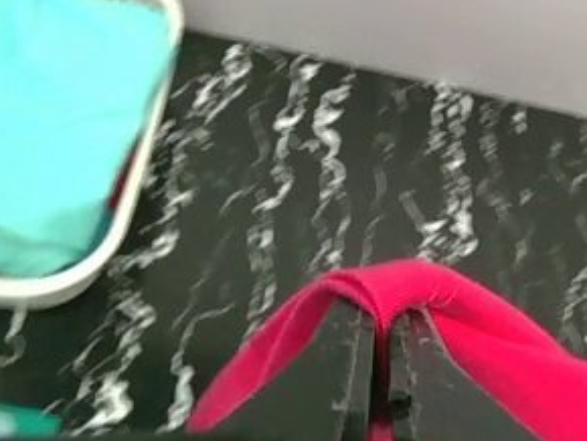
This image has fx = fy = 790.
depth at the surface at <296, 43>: 86 cm.
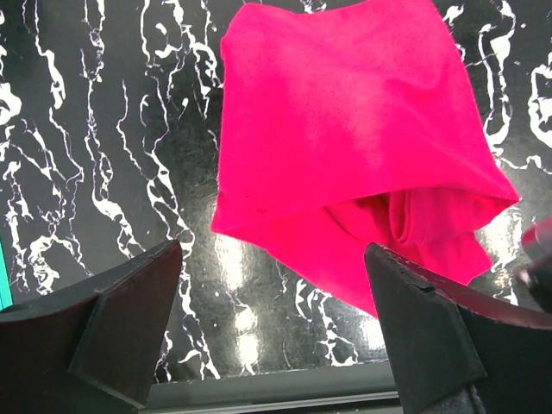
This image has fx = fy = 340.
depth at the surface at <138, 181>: 31 cm.
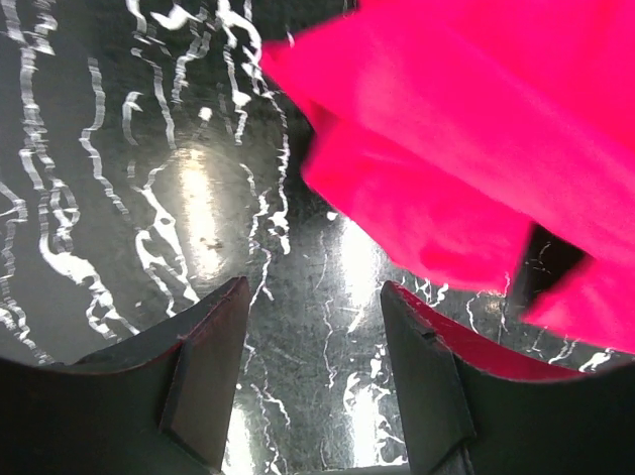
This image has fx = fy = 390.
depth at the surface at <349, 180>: 22 cm.
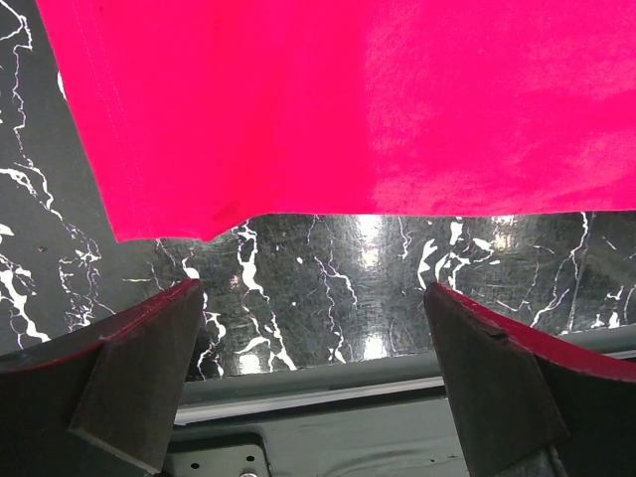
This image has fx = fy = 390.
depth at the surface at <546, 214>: 23 cm.
